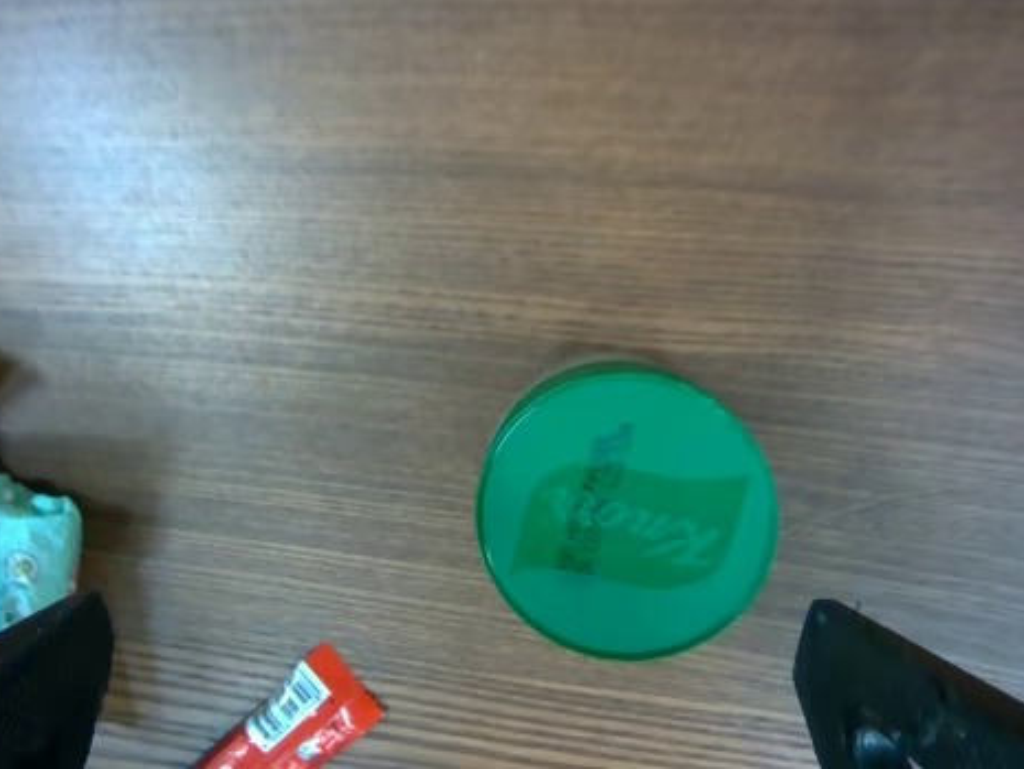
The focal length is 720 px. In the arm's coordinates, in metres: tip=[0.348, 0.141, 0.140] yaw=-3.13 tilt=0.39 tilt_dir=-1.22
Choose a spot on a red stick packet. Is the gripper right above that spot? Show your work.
Red stick packet: at (316, 717)
Going straight down, the gripper lands at: (494, 510)
Offset right in the image ~ -0.071 m
Offset up in the image ~ -0.100 m
Image right, in the arm's axes = (cos(yaw), sin(yaw)) = (cos(-3.13), sin(-3.13)) = (-1.000, -0.012)
Image up, in the arm's axes = (-sin(yaw), cos(yaw)) = (0.012, -1.000)
Move = offset right * image right + offset up * image up = -0.071 * (-1.000, -0.012) + (-0.100) * (0.012, -1.000) = (0.070, 0.101) m
New position = tip + move = (0.348, 0.141) + (0.070, 0.101) = (0.418, 0.242) m
Length of the move = sqrt(0.070**2 + 0.101**2) = 0.123 m
Lined up (within 0.02 m)? 0.123 >= 0.02, so no
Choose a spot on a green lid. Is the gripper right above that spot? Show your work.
Green lid: at (628, 503)
Going straight down, the gripper lands at: (494, 510)
Offset right in the image ~ 0.029 m
Offset up in the image ~ 0.003 m
Image right, in the arm's axes = (cos(yaw), sin(yaw)) = (cos(-3.13), sin(-3.13)) = (-1.000, -0.012)
Image up, in the arm's axes = (-sin(yaw), cos(yaw)) = (0.012, -1.000)
Move = offset right * image right + offset up * image up = 0.029 * (-1.000, -0.012) + 0.003 * (0.012, -1.000) = (-0.029, -0.003) m
New position = tip + move = (0.348, 0.141) + (-0.029, -0.003) = (0.319, 0.138) m
Length of the move = sqrt((-0.029)**2 + (-0.003)**2) = 0.029 m
Lined up (within 0.02 m)? 0.029 >= 0.02, so no
